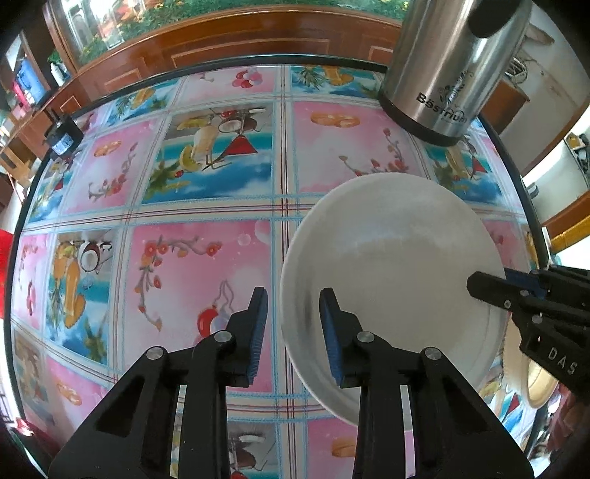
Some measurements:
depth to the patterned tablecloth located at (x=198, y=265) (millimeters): 156
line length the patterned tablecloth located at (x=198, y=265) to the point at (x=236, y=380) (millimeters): 108
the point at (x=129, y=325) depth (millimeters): 137
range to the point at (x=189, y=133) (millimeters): 204
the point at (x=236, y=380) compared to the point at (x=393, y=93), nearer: point at (x=236, y=380)
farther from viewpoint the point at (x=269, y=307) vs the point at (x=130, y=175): point at (x=130, y=175)
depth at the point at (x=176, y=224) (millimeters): 167
